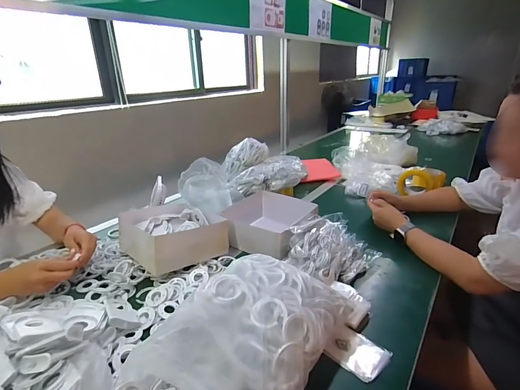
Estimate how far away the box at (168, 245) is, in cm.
78.8
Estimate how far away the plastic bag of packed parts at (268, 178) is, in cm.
111.4
